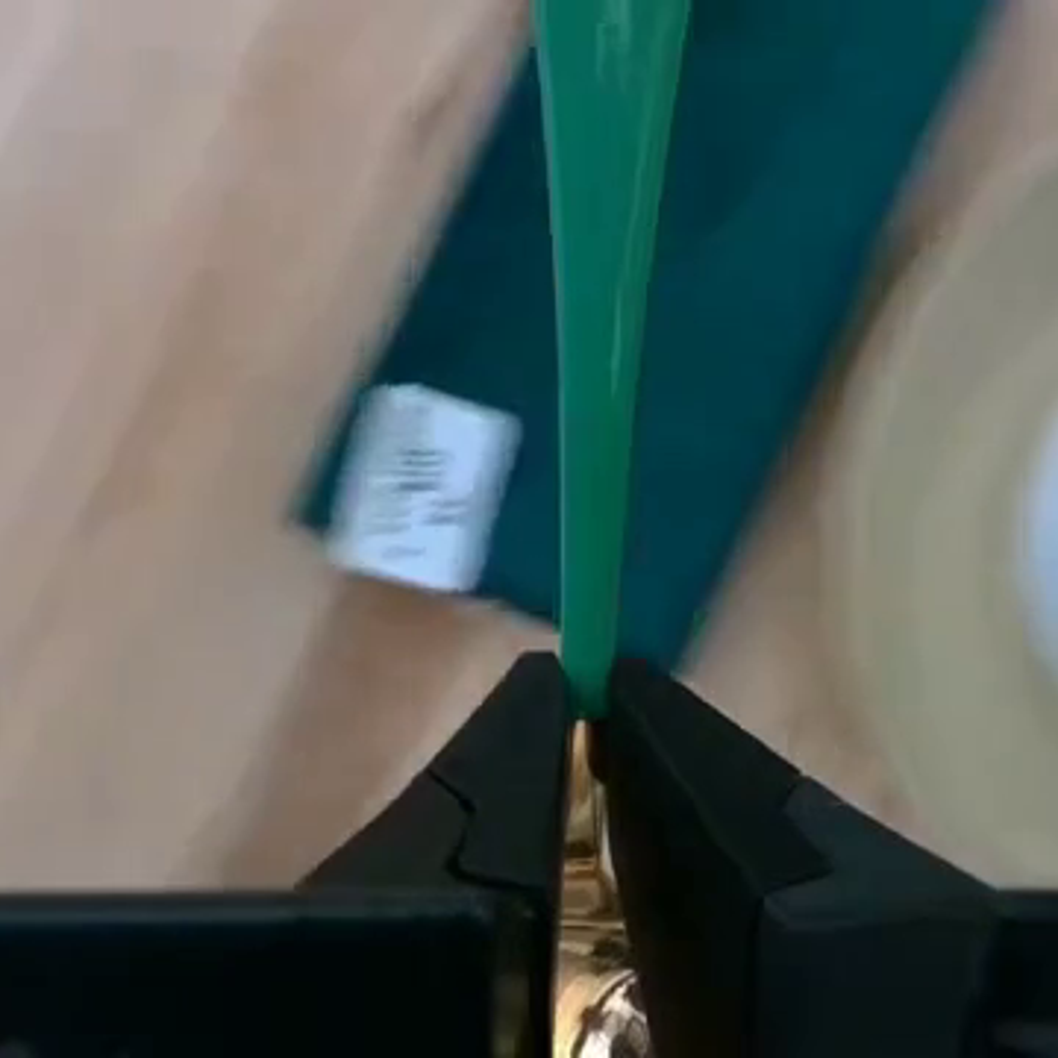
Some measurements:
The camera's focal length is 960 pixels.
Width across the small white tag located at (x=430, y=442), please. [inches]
~1.6 in
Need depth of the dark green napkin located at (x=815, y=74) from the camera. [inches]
~10.3 in
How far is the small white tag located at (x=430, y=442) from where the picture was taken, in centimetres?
~25.6 cm
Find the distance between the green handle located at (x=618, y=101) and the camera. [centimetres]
~8.9 cm
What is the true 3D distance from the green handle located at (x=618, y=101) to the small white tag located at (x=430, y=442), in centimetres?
~17.1 cm
